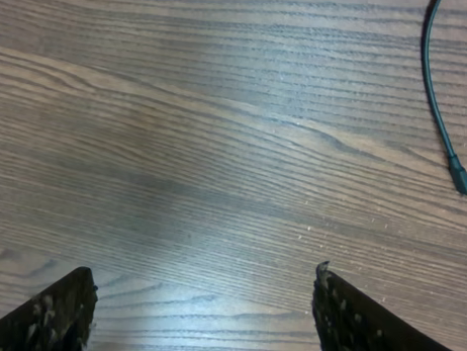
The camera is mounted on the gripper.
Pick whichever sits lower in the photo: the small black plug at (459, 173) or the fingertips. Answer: the fingertips
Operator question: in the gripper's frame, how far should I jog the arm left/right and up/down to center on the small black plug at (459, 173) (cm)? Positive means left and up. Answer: -20.4, -4.6
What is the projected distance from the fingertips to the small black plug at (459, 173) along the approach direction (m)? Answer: 0.164
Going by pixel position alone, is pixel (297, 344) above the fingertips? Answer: no
